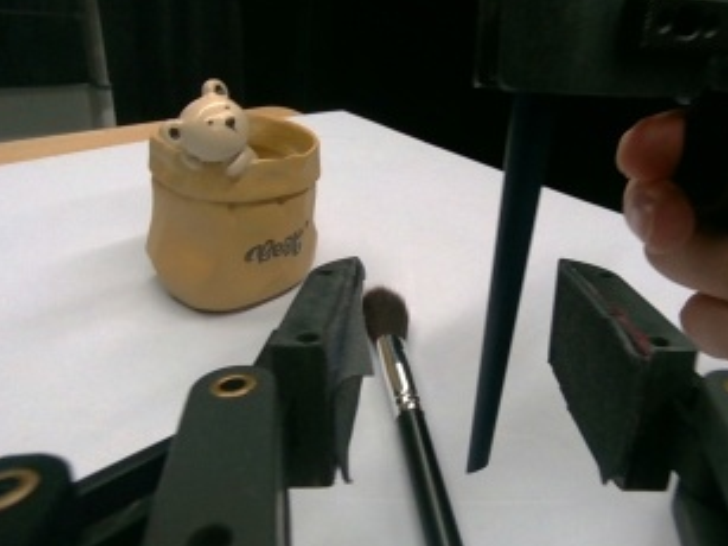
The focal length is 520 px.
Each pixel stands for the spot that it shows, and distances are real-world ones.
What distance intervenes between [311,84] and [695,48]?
4.170ft

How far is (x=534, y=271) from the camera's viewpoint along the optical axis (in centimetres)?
33.7

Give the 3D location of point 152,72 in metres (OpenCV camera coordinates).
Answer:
(-0.741, -0.709, 1.892)

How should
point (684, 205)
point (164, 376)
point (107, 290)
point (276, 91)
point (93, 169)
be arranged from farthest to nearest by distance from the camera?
1. point (276, 91)
2. point (93, 169)
3. point (107, 290)
4. point (164, 376)
5. point (684, 205)

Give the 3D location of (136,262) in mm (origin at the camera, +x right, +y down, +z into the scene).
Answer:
(-124, -6, 293)

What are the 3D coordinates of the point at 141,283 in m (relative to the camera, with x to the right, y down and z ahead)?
(-0.115, 0.006, 0.278)

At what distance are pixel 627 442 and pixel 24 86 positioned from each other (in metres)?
1.83

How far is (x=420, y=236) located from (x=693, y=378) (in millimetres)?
297

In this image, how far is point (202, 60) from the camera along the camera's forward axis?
2.04 metres

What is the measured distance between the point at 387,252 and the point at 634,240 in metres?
0.21

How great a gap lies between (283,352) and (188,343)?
0.18 metres

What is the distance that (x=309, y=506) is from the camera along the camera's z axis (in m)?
0.18

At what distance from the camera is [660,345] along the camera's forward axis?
0.07 metres

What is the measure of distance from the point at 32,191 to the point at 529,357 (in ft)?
1.07

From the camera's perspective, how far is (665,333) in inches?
2.77

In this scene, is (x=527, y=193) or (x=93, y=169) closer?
(x=527, y=193)

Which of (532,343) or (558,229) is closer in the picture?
(532,343)

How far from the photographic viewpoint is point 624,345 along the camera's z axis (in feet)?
0.23

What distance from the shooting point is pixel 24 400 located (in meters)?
0.21

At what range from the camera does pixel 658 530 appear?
182 millimetres

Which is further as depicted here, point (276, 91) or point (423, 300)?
point (276, 91)

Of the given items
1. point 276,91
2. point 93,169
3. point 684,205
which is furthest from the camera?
point 276,91

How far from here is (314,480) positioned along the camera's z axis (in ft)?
0.26
